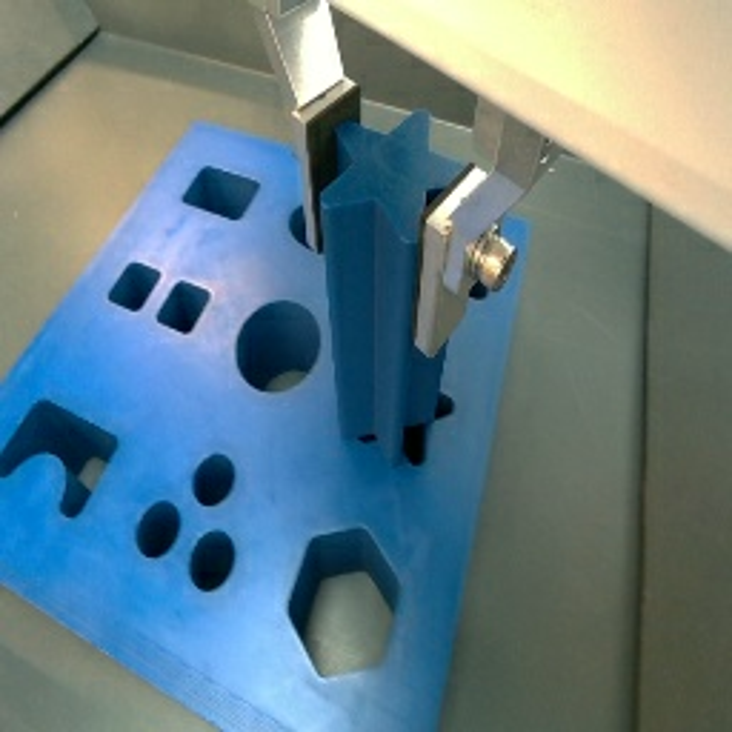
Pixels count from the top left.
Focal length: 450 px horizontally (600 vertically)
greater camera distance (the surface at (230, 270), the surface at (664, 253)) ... the surface at (664, 253)
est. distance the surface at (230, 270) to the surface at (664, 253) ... 280 mm
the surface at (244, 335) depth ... 233 mm
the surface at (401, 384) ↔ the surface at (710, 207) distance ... 99 mm
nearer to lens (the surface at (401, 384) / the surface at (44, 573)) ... the surface at (401, 384)
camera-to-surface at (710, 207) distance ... 60 mm
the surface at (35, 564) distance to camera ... 180 mm
